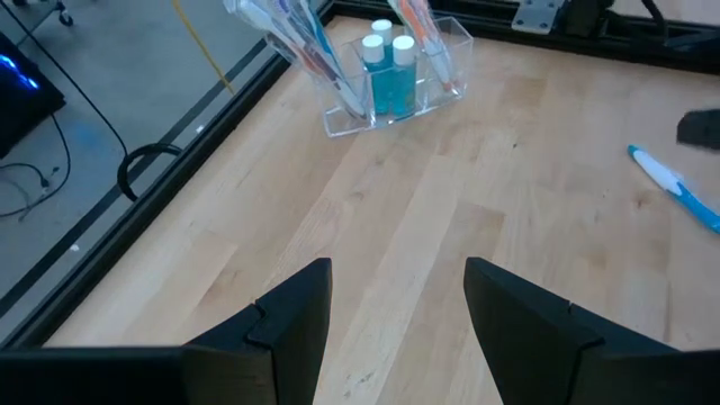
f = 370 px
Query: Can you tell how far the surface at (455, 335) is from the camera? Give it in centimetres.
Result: Approximately 30.3 centimetres
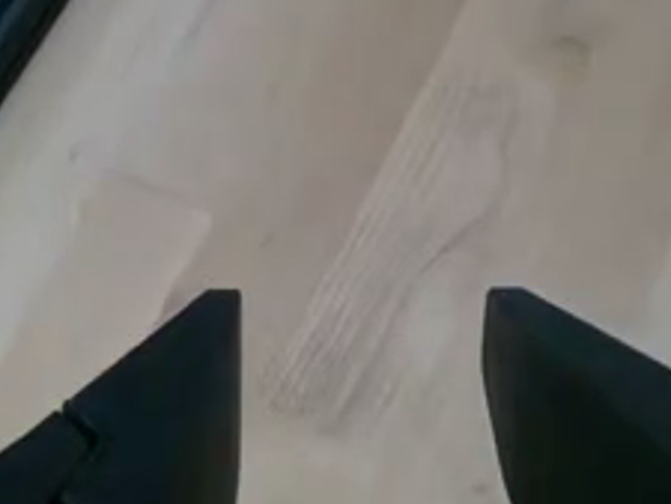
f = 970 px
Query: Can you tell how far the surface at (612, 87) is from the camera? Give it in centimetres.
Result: Approximately 31.9 centimetres
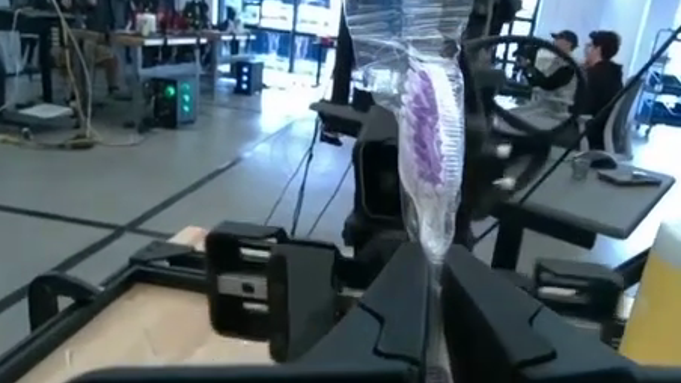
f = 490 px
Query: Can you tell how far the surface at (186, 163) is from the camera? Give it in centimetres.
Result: Approximately 400.6 centimetres
